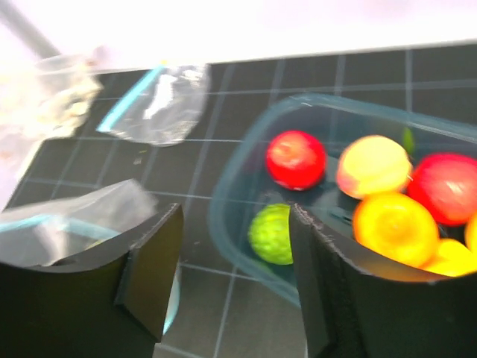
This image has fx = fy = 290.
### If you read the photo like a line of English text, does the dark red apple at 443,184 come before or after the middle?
After.

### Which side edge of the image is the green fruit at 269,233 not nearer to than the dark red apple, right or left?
Right.

